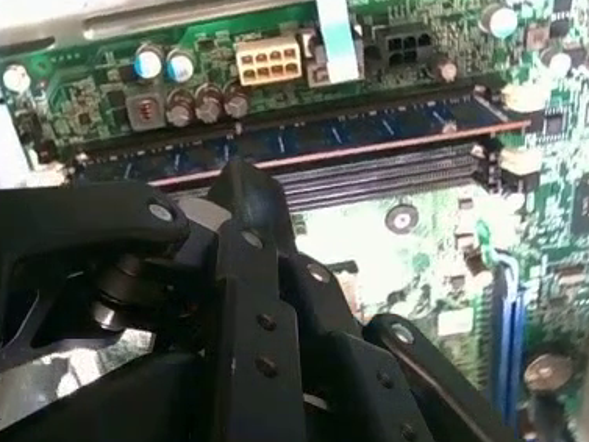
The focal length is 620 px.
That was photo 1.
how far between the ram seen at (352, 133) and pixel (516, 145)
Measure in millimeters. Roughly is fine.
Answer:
63 millimetres
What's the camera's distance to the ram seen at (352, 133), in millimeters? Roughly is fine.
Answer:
181 millimetres
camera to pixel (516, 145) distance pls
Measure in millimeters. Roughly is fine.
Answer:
210 millimetres
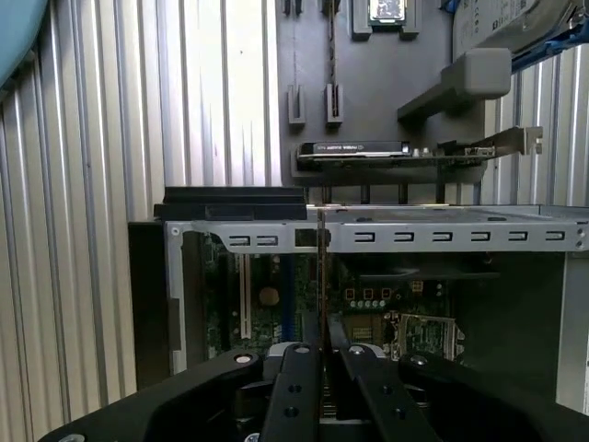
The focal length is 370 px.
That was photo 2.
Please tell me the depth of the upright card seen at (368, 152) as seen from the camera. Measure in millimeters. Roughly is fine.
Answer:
285 millimetres
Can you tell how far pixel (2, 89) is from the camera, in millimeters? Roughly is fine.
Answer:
331 millimetres
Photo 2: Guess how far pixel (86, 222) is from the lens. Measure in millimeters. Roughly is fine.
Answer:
362 millimetres
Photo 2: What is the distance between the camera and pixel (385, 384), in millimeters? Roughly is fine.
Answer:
91 millimetres
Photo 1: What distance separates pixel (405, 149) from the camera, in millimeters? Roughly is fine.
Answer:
209 millimetres
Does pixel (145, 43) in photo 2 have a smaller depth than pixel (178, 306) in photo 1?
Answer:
No
